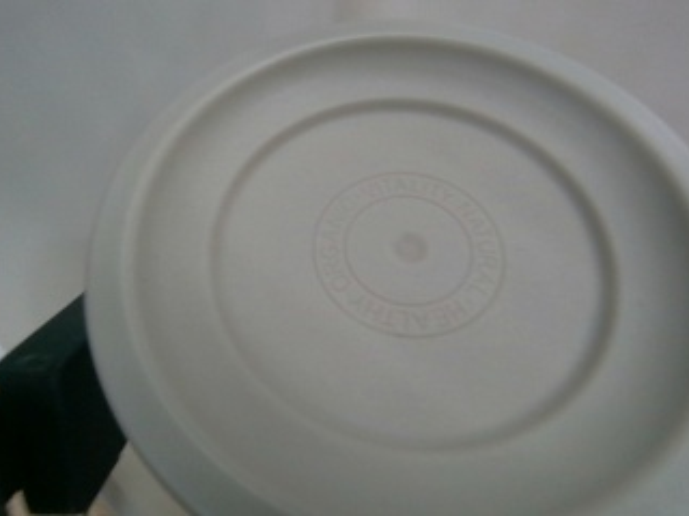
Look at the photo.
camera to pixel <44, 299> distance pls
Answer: 11.5 centimeters.
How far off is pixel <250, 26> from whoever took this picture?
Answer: 13.1 centimeters.
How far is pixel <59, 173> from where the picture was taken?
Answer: 10.9 centimeters.
